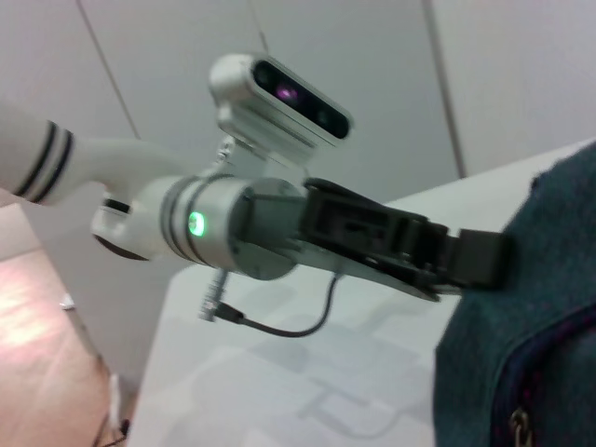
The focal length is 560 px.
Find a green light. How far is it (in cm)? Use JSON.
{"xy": [197, 225], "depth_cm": 30.4}
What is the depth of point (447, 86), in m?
1.14
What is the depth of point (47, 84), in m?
1.03
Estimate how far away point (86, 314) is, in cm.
132.8
